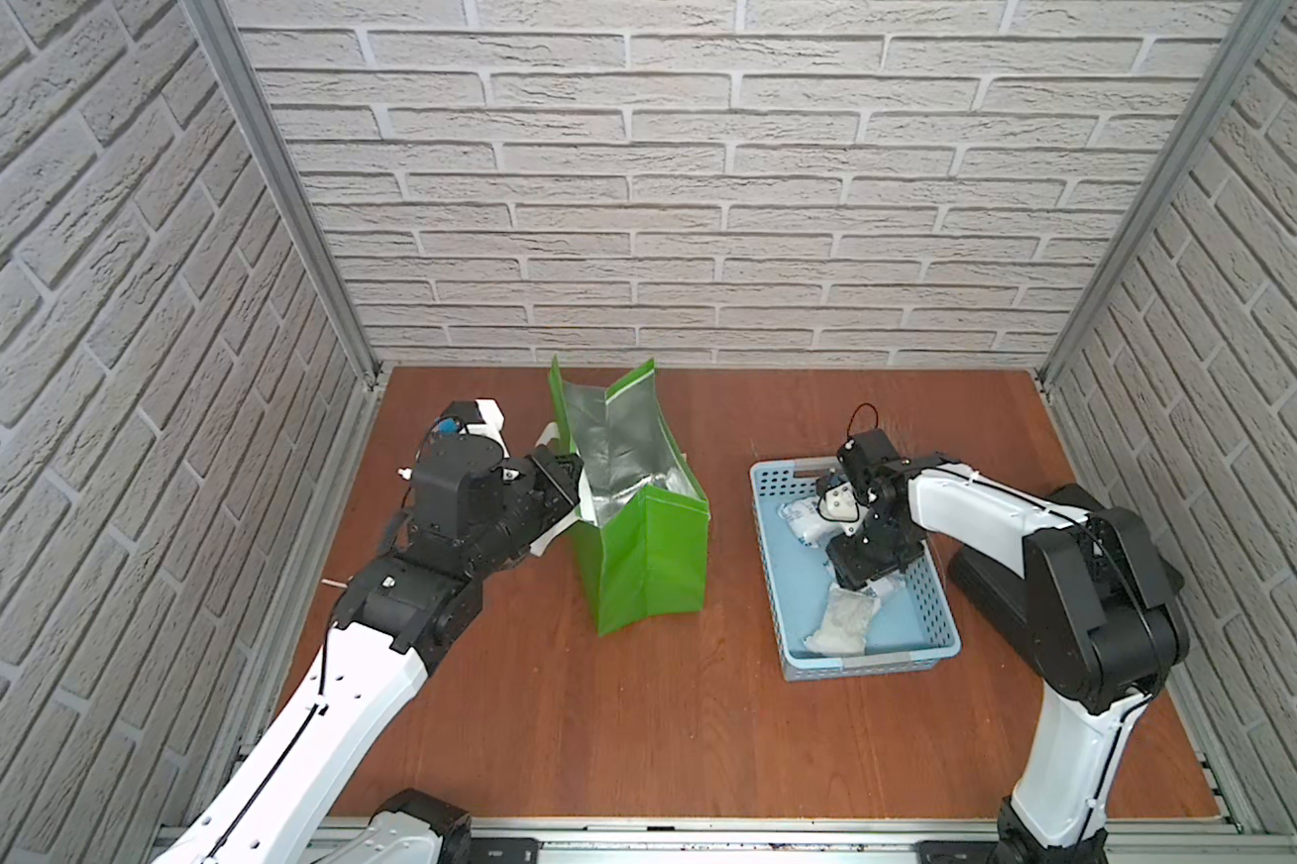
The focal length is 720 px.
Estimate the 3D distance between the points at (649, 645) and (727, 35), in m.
0.758
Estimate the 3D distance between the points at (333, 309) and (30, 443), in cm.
56.6
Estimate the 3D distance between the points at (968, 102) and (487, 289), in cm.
73.9
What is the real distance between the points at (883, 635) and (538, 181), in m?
0.770
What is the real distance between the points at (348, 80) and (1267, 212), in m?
1.100
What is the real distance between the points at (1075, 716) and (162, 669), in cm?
89.6
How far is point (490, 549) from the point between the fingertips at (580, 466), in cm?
17.6
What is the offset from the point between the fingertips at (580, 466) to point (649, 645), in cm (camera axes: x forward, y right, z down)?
18.6, 6.6, 24.0
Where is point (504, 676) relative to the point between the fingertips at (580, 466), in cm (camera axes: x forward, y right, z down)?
15.2, -11.4, 26.9
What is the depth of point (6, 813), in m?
0.596
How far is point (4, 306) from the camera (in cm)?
57.9
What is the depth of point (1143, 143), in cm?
95.2
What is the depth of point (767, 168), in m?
0.985
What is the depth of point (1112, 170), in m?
0.986
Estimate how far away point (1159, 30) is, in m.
0.843
